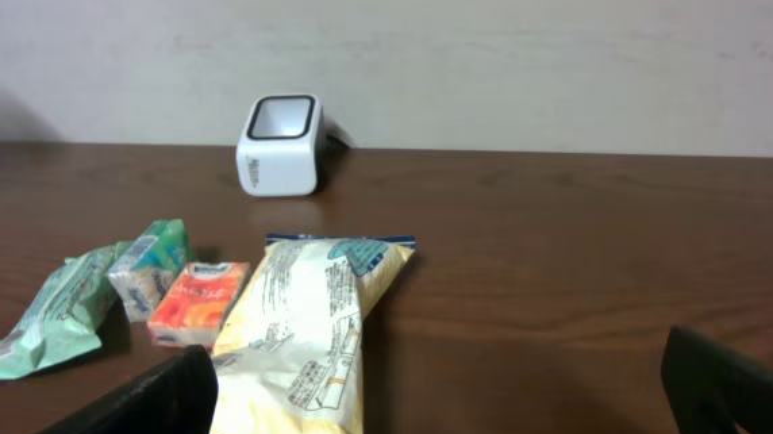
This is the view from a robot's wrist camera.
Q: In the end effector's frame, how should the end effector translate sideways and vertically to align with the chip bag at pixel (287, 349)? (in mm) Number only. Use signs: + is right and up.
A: (-85, -110)
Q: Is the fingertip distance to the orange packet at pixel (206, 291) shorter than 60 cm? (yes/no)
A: Yes.
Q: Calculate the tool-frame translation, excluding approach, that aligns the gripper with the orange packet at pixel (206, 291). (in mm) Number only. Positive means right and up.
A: (-168, -115)
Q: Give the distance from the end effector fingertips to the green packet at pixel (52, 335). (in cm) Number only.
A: 32.3
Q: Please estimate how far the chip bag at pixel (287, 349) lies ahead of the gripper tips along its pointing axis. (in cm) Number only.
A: 13.3
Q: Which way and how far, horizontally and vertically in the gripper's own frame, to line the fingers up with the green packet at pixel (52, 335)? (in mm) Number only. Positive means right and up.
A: (-254, -122)
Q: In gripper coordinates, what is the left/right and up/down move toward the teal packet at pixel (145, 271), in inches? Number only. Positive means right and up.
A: (-8.3, -3.9)
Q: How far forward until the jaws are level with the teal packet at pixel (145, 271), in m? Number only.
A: 0.204
